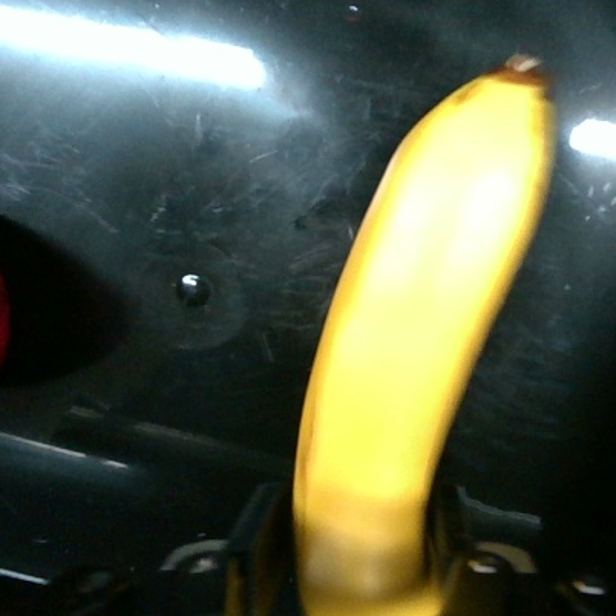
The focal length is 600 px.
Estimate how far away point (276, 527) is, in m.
0.144
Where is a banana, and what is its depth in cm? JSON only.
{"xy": [449, 222], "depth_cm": 12.2}
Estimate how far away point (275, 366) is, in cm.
17.5
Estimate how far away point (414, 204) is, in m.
0.122
